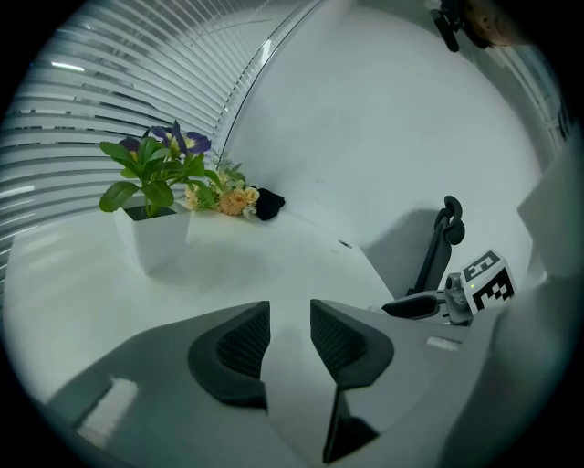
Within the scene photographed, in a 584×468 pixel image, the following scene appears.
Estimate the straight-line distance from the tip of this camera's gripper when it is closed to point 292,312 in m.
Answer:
0.061

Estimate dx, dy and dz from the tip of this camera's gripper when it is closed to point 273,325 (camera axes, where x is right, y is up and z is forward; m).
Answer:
(-0.028, -0.043, 0.016)

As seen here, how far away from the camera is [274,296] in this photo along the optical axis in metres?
0.165

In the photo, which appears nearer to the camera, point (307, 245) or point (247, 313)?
point (247, 313)

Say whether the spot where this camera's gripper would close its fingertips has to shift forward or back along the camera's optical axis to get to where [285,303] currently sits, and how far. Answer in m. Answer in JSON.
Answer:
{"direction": "forward", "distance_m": 0.053}

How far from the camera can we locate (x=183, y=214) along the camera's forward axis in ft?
0.408

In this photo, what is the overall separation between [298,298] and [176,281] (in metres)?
0.152

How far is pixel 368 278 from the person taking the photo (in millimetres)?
333

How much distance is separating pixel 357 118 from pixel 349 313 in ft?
2.583

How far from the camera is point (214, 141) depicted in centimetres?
36.1

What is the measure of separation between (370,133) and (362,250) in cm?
57.9

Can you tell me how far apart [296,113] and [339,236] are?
655 millimetres

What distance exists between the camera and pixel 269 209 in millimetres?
486

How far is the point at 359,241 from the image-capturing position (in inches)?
25.72

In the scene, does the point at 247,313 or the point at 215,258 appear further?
the point at 215,258

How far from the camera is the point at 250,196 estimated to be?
325 millimetres

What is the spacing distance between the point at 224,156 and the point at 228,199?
193mm

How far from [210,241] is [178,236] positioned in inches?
3.29

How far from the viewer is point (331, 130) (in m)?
0.550

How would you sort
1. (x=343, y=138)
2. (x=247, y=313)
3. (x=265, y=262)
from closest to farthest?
(x=247, y=313) → (x=265, y=262) → (x=343, y=138)

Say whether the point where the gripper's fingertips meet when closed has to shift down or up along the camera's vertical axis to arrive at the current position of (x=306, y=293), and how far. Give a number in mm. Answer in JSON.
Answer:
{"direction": "down", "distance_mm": 37}

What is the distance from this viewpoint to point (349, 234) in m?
0.655

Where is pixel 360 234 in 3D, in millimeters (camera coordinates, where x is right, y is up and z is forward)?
(340, -7, 643)

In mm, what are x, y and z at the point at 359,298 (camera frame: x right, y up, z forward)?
(125, -123, 230)

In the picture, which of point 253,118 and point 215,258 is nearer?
point 215,258

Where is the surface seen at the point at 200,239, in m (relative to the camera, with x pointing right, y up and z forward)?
(-0.154, -0.010, 0.205)

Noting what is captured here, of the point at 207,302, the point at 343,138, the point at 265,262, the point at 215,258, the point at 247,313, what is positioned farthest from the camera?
the point at 343,138
